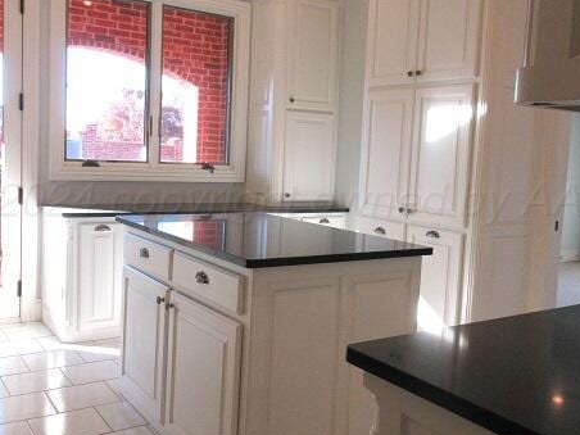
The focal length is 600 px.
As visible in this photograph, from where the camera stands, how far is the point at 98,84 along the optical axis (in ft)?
13.8

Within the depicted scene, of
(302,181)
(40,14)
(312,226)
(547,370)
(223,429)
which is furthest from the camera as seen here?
(302,181)

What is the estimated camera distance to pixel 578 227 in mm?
8210

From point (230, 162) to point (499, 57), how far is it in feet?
7.55

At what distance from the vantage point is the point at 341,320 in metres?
2.12

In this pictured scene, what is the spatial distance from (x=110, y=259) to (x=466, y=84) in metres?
2.35

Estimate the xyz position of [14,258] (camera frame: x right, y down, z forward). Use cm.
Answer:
(-182, 27, 397)

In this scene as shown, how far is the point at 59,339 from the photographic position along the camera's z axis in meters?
3.74

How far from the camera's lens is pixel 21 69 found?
12.7 ft

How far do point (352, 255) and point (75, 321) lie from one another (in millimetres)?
2287

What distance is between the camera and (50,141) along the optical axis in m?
4.00

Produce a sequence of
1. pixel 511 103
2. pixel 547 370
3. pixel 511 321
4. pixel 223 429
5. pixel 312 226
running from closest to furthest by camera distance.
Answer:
pixel 547 370
pixel 511 321
pixel 223 429
pixel 312 226
pixel 511 103

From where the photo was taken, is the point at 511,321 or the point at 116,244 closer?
the point at 511,321

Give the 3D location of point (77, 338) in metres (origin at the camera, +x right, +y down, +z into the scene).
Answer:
(-1.31, 0.74, 3.70)

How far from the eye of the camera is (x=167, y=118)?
14.8 feet

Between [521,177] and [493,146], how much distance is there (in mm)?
296

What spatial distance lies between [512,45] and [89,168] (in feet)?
9.25

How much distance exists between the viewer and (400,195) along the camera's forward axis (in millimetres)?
3702

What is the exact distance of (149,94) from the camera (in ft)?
14.3

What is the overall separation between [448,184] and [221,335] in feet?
6.12

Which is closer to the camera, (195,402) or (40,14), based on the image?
(195,402)

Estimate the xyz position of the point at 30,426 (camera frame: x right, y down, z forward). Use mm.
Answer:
(-1123, 904, 2612)
